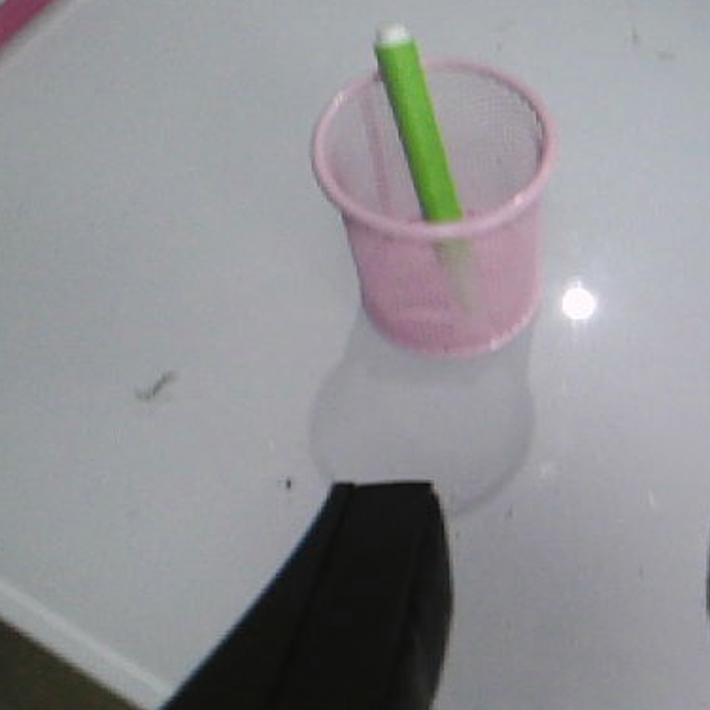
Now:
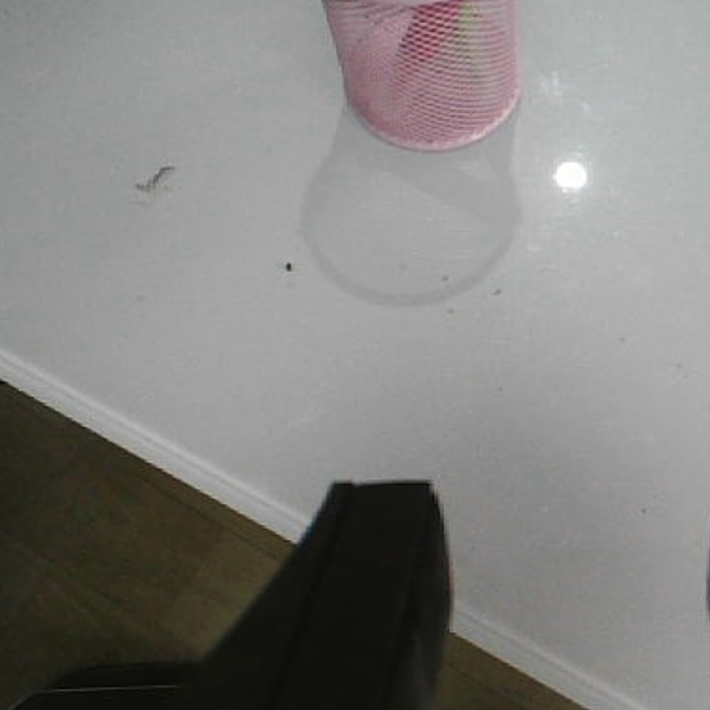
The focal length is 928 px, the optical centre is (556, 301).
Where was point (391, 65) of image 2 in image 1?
[410, 280]
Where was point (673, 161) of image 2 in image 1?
[696, 376]
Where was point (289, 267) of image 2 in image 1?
[290, 483]
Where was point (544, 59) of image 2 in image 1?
[565, 263]
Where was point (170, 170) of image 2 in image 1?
[173, 378]
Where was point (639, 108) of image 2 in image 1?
[661, 318]
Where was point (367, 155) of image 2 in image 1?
[379, 360]
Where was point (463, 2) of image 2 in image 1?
[488, 227]
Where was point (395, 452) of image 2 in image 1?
hidden
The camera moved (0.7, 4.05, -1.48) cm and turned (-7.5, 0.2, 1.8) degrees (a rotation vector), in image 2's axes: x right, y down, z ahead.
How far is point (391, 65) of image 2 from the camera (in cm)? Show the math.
Same point in image 1: (410, 280)
Lens distortion: small
Corrected for the turn = (410, 280) rotated by (7.5, -0.2, -1.8) degrees = (402, 162)
Parallax in y = 162 - 65 = 97 px
Pixels from centre = 162 - 301 = -139 px
Depth = (focal length * move down - pixels from centre * move ahead) / parallax = (928 * 4.05 - (-139) * (-1.48)) / 97 = (3758.4 - 205.72) / 97 = 3552.68 / 97 = 36.6 cm
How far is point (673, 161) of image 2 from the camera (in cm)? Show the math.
Same point in image 1: (696, 376)
Lens distortion: small
Corrected for the turn = (696, 376) rotated by (7.5, -0.2, -1.8) degrees = (693, 250)
Parallax in y = 250 - 161 = 89 px
Pixels from centre = 250 - 301 = -51 px
Depth = (focal length * move down - pixels from centre * move ahead) / parallax = (928 * 4.05 - (-51) * (-1.48)) / 89 = (3758.4 - 75.48) / 89 = 3682.92 / 89 = 41.4 cm
